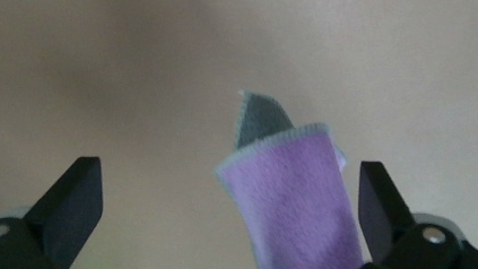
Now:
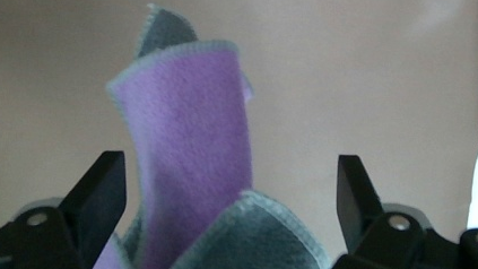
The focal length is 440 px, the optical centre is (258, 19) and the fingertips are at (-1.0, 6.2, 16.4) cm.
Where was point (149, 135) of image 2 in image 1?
[260, 218]
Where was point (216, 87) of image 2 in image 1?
[315, 170]
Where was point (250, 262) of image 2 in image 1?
out of view
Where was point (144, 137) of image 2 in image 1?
[255, 219]
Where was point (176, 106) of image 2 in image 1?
[282, 191]
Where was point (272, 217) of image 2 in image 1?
out of view
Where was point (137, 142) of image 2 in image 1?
[248, 222]
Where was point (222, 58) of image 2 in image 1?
[316, 141]
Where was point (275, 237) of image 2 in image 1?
out of view
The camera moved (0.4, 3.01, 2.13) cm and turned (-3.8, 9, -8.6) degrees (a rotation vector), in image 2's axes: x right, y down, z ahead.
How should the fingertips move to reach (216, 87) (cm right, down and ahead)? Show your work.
Same point in image 1: (315, 170)
Lens distortion: small
With the camera's turn undone = (315, 170) rotated by (3.8, -9, 8.6) degrees = (225, 139)
Disparity in y = 139 - 87 = 52 px
Pixels from centre = 139 - 19 = 120 px
Depth = (focal length * move down - pixels from centre * move ahead) / disparity = (440 * 3.01 - 120 * 2.13) / 52 = (1324.4 - 255.6) / 52 = 1068.8 / 52 = 20.6 cm
Right of the camera = (x - centre x) * depth / focal length = (216 - 258) * 20.6 / 440 = -2.0 cm
Down from the camera = (y - centre y) * depth / focal length = (87 - 19) * 20.6 / 440 = 3.2 cm
Offset = (right, down, depth) - fingertips = (-2.0, 3.2, 20.6) - (-1.0, 6.2, 16.4) = (-1.0, -3.0, 4.2) cm
Would the fingertips close on that exact spot? no
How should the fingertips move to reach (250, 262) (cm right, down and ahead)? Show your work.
Same point in image 1: out of view, so can't triangulate
Depth by eye: about 16.2 cm
Right of the camera: about -0.3 cm
Down from the camera: about 9.1 cm
Offset = (right, down, depth) - fingertips = (-0.3, 9.1, 16.2) - (-1.0, 6.2, 16.4) = (0.7, 2.9, -0.2) cm
Would the fingertips close on that exact spot? no
